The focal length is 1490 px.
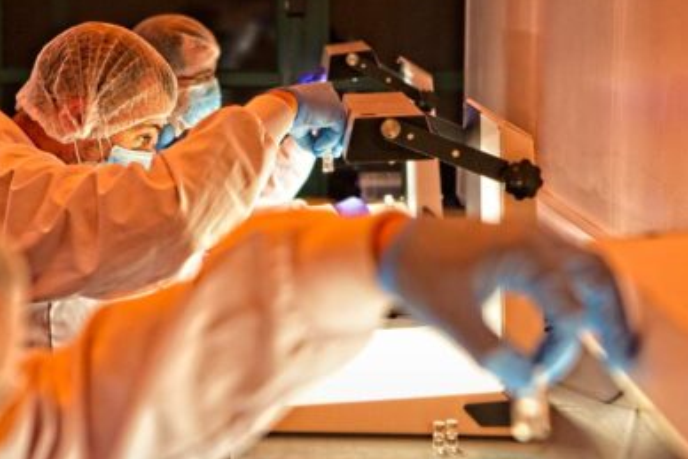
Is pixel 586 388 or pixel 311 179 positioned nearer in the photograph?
pixel 586 388

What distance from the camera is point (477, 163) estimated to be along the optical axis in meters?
1.98

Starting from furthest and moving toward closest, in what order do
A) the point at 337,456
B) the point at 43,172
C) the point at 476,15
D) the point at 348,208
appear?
the point at 476,15 → the point at 348,208 → the point at 43,172 → the point at 337,456

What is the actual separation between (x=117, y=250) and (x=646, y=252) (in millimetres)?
1325

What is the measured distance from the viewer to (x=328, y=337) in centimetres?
100

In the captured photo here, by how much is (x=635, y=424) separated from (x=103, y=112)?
1015mm

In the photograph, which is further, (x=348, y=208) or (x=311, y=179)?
(x=311, y=179)

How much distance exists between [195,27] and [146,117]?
87 cm

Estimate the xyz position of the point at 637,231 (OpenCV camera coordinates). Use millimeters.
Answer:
(443, 3, 2252)

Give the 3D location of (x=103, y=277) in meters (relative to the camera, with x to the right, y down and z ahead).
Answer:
(-0.35, 0.07, 2.19)

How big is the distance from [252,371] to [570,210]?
1.79 m

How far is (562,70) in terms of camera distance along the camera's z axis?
278 centimetres

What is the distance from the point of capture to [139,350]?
102 cm

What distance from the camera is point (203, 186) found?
2165mm

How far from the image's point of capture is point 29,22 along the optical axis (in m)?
4.66

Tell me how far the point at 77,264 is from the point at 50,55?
46cm

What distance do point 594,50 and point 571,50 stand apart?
0.63 ft

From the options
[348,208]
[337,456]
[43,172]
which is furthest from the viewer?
[348,208]

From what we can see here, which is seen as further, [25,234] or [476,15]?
[476,15]

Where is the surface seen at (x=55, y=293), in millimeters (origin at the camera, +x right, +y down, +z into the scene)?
(-425, 94, 2187)

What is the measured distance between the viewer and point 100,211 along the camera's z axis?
2.16m

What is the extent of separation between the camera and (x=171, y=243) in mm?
2175

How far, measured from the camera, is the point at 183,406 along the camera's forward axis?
39.9 inches
